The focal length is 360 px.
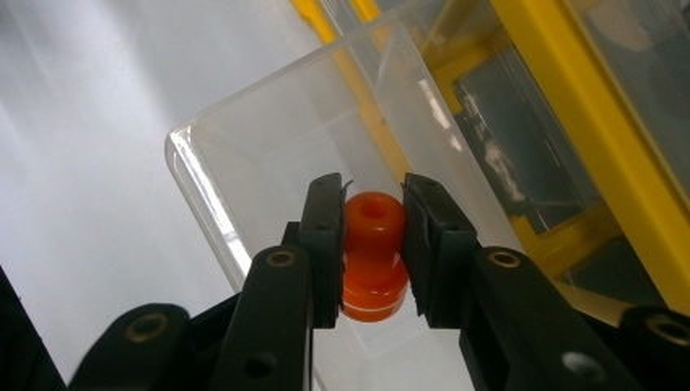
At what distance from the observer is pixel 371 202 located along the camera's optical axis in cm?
10.2

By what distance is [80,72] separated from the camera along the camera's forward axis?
29.3 centimetres

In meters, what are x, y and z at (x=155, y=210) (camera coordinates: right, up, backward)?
(-0.156, -0.013, -0.291)

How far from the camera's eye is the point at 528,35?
0.091 m

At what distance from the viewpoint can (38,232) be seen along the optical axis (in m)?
0.286

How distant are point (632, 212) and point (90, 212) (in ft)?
1.135

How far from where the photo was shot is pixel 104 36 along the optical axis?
295mm

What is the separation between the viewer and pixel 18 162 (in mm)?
288

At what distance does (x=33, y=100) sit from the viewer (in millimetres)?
290

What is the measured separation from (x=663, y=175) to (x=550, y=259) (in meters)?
0.104

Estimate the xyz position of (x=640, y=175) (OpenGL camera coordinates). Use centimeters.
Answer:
(7.3, 0.5, -8.6)

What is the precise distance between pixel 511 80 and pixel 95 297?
34.0 centimetres

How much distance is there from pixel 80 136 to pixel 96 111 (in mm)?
24

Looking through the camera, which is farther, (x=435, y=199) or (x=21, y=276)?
(x=21, y=276)

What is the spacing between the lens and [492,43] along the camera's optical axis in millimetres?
186

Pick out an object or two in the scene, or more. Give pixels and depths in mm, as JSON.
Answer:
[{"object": "orange peg", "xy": [373, 254], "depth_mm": 97}]

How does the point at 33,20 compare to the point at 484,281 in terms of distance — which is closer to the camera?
the point at 484,281

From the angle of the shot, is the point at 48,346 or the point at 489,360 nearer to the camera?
the point at 489,360
